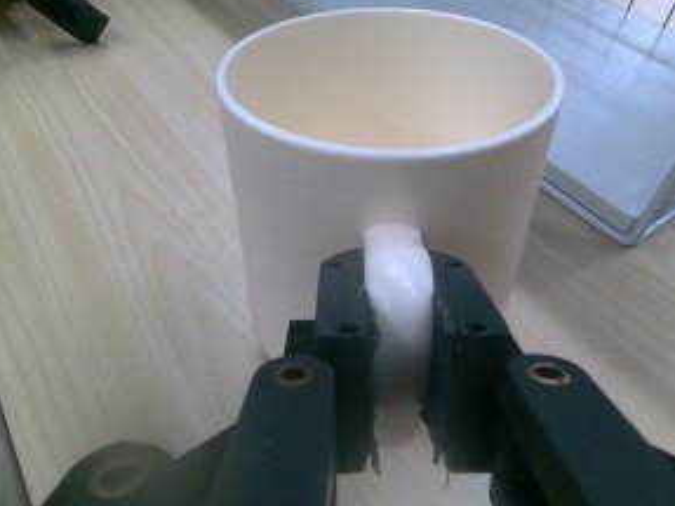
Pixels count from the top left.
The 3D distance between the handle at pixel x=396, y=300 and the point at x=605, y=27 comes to 12.0 inches.
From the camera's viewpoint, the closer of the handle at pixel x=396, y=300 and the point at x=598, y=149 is the handle at pixel x=396, y=300.
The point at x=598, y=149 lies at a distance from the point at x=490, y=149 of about 6.7 inches.
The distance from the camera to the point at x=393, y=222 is 3.8 inches.
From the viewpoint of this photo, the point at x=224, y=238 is 8.5 inches away.
